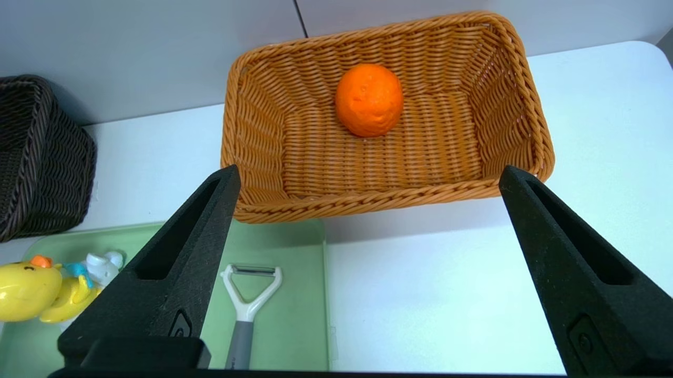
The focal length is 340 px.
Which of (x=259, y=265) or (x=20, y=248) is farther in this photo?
(x=20, y=248)

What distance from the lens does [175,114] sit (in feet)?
1.594

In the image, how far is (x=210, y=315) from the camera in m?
0.367

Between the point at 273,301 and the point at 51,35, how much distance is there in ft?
1.187

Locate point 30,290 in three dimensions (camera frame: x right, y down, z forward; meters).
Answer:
(-0.273, 0.087, 0.298)

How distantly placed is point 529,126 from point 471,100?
0.104 meters

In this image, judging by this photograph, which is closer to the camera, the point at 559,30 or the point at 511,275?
the point at 511,275

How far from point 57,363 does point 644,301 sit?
0.513 meters

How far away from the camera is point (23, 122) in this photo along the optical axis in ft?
1.480

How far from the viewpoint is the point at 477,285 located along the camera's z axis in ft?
1.106

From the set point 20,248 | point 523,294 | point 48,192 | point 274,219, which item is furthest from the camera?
point 20,248

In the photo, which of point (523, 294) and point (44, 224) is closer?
point (523, 294)

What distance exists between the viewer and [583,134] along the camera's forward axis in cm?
37.7

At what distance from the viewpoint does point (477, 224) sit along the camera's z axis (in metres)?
0.359

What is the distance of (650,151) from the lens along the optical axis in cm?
35.8

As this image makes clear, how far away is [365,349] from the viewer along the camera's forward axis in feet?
1.091

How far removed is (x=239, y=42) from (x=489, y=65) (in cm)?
26.8

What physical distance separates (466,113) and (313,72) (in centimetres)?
18.0

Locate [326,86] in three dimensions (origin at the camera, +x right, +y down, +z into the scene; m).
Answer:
(-0.016, -0.124, 0.405)

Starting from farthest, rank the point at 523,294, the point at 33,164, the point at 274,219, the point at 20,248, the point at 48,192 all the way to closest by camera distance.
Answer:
the point at 20,248, the point at 48,192, the point at 33,164, the point at 523,294, the point at 274,219

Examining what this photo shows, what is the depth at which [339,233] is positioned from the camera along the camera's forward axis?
0.379m

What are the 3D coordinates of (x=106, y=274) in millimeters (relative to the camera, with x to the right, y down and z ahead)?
(-255, 92, 371)
